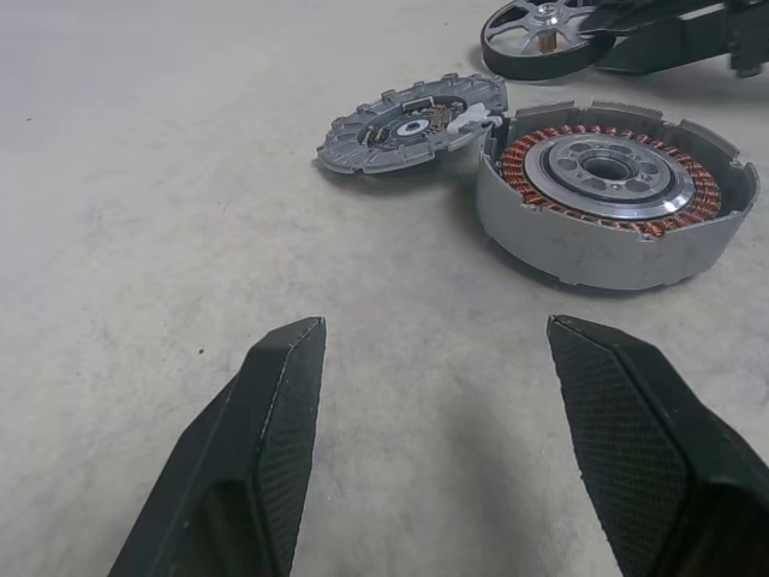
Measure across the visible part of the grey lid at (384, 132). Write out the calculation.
True size ≈ 8.7 cm
Opposite edges: (318, 152), (506, 97)
Size in the image = √((506 - 318)² + (152 - 97)²) = 196 px
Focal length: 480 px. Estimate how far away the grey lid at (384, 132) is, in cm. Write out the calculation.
Depth = focal length × true size / size in the image = 480 × 8.7 / 196 = 21.3 cm
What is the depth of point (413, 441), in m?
0.118
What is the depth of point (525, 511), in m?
0.105
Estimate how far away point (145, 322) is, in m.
0.151
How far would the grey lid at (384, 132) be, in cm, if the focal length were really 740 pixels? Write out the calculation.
Depth = focal length × true size / size in the image = 740 × 8.7 / 196 = 32.8 cm
